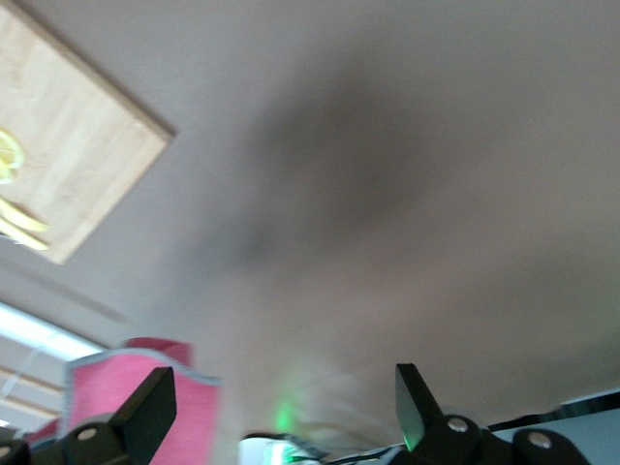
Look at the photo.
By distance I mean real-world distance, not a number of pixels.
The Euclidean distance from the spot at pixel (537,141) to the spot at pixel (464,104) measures 9.1 cm.
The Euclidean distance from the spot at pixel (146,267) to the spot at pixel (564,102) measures 59.0 cm.
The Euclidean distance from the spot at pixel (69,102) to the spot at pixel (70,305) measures 44.4 cm.
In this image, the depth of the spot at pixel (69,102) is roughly 40.8 cm.
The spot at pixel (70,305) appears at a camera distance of 69.7 cm.
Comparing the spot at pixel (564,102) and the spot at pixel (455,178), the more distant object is the spot at pixel (455,178).
